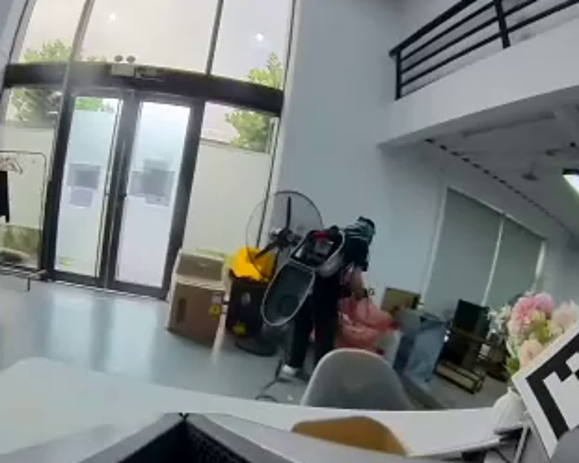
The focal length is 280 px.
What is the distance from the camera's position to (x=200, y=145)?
3147 millimetres

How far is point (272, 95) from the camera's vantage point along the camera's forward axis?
3.368 meters

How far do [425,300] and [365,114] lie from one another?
2546 millimetres

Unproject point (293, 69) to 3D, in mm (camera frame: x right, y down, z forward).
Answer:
(133, -1873, 3214)

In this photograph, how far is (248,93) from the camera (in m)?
3.268

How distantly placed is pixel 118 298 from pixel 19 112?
8.778 feet

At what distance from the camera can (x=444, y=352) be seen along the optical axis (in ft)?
13.031

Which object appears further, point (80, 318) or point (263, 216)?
point (263, 216)

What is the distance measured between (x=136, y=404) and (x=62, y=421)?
0.118 m

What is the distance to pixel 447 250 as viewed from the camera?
4.079 meters

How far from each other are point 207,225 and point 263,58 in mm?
2203

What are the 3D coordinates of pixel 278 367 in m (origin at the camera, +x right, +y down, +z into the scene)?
(-0.043, 1.114, 2.202)

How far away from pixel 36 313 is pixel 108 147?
2024 mm

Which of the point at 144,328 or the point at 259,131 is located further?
the point at 259,131

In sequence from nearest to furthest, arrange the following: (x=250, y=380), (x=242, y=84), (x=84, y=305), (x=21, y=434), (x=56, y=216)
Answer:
1. (x=21, y=434)
2. (x=250, y=380)
3. (x=84, y=305)
4. (x=56, y=216)
5. (x=242, y=84)

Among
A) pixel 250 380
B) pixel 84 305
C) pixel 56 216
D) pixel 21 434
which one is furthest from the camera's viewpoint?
pixel 56 216

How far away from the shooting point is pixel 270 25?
337.2cm

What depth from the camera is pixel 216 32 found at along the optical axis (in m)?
3.125

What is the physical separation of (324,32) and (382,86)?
0.952 meters

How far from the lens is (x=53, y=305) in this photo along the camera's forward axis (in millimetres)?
1929

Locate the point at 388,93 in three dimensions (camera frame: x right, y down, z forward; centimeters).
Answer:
(130.7, -172.4, 361.3)

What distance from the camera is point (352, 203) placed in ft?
11.400

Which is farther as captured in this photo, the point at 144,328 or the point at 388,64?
the point at 388,64
